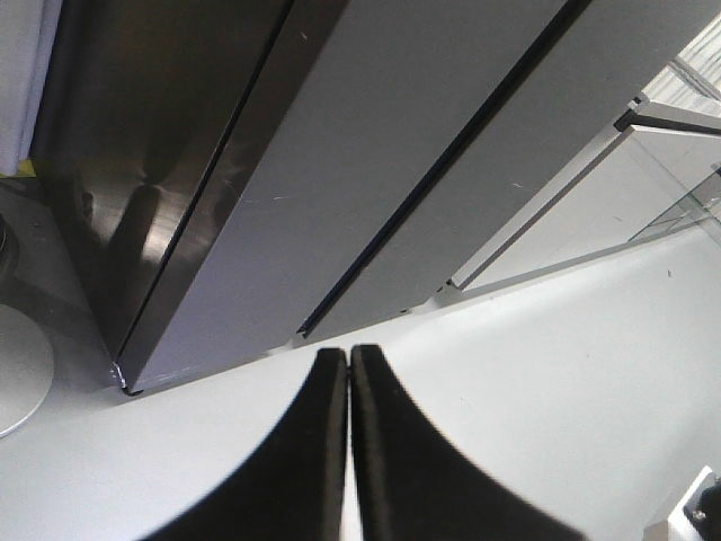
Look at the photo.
Q1. Could you estimate how far the spot at pixel (328, 259) is from the camera (metres)? Leave out the unit.
A1. 0.984

Q2. Work out which of the dark grey fridge at (339, 158) and the spot at pixel (52, 441) is closer to the camera.
A2. dark grey fridge at (339, 158)

Q3. distance from camera to the spot at pixel (389, 450) (metres)? Leave out the unit.
A3. 0.077

Q4. The spot at pixel (170, 73) is how far from the camera (metres)? Leave out the unit.
A4. 0.685

Q5. Of the spot at pixel (207, 355) and the spot at pixel (158, 30), which is a longer way from the camera?
A5. spot at pixel (207, 355)

